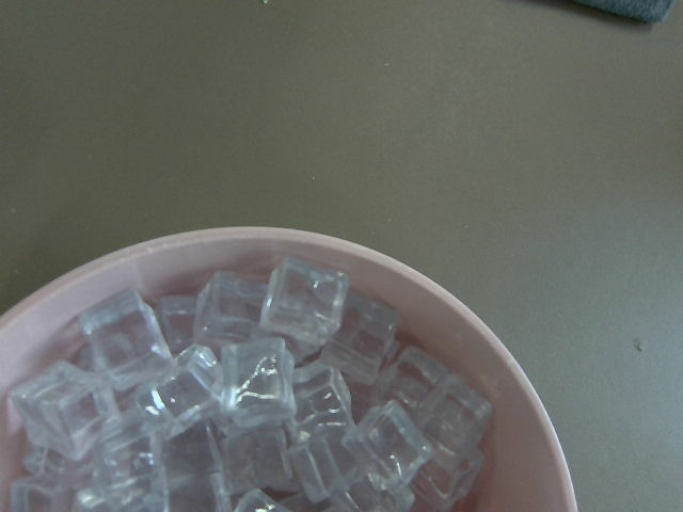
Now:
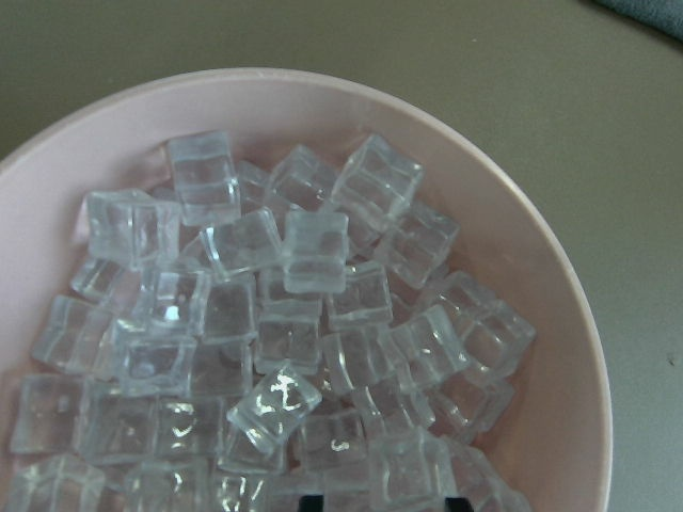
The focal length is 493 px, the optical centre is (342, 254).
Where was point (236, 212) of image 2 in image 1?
[167, 366]
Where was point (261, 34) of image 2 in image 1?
[161, 116]
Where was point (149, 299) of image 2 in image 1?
[105, 469]
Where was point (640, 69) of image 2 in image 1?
[564, 51]
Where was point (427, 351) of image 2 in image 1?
[393, 445]
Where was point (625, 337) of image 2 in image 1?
[591, 335]
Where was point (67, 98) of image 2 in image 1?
out of view
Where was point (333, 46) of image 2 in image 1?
[240, 110]
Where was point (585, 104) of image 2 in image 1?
[513, 104]
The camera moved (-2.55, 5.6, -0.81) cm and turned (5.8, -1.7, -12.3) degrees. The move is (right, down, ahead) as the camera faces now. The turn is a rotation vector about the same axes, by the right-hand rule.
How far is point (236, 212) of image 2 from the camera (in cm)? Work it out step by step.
Same point in image 1: (167, 366)
Lens distortion: small
Corrected for the turn = (167, 366) rotated by (-5.8, 1.7, 12.3) degrees = (154, 379)
Parallax in y = 379 - 212 = 167 px
Pixels from centre = 379 - 254 = 125 px
Depth = (focal length * move down - pixels from centre * move ahead) / parallax = (493 * 5.6 - 125 * (-0.81)) / 167 = (2760.8 - (-101.25)) / 167 = 2862.05 / 167 = 17.1 cm
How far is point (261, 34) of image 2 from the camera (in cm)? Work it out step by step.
Same point in image 1: (161, 116)
Lens distortion: small
Corrected for the turn = (161, 116) rotated by (-5.8, 1.7, 12.3) degrees = (209, 137)
Parallax in y = 137 - 34 = 103 px
Pixels from centre = 137 - 254 = -117 px
Depth = (focal length * move down - pixels from centre * move ahead) / parallax = (493 * 5.6 - (-117) * (-0.81)) / 103 = (2760.8 - 94.77) / 103 = 2666.03 / 103 = 25.9 cm
